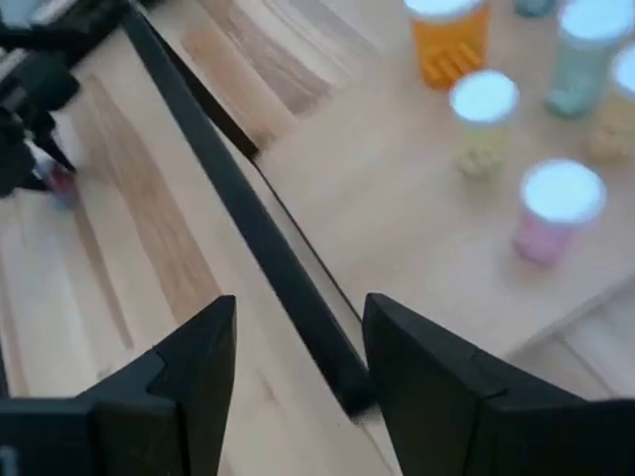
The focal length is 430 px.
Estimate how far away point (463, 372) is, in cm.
6.5
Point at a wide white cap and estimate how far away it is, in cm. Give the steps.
Pixel: (562, 187)
Endpoints: (562, 159), (562, 224)
Size in the image = 224 - 159 = 65 px
Actual size ≈ 2.7 cm
Depth = focal length × actual size / size in the image = 430 × 2.7 / 65 = 17.9 cm
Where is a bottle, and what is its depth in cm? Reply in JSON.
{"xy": [447, 20], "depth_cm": 21.6}
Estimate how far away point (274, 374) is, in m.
0.30
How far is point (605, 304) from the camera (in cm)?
23.4
